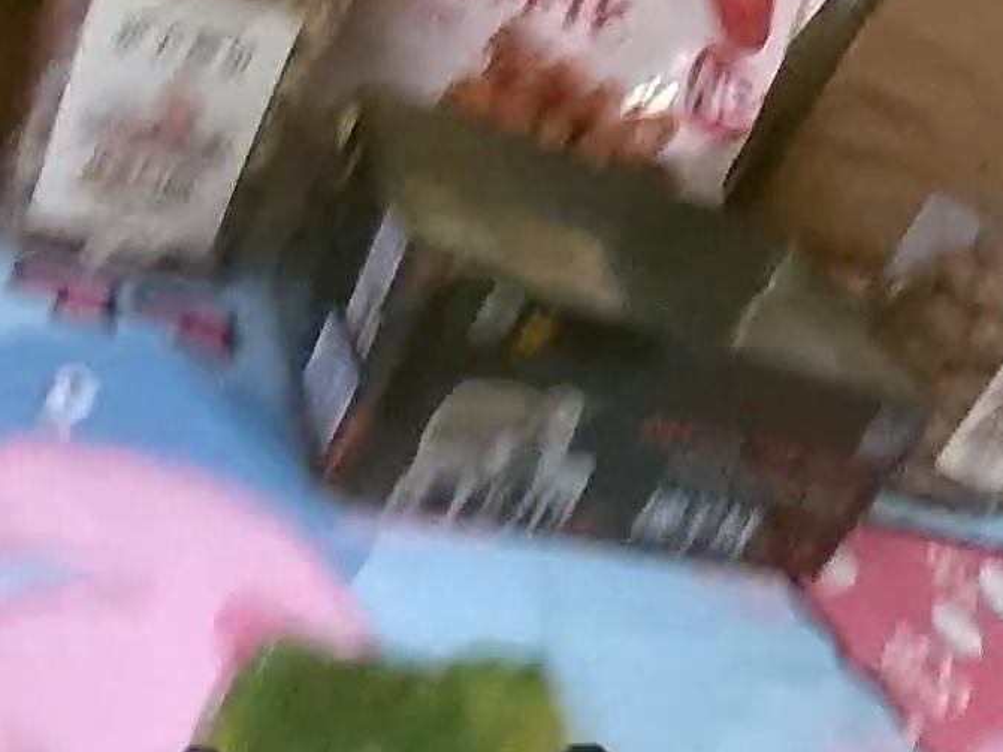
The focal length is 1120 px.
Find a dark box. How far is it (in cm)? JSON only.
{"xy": [534, 340], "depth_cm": 28.7}
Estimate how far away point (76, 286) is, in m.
0.34
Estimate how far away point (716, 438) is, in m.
0.33
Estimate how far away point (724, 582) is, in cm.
36.4
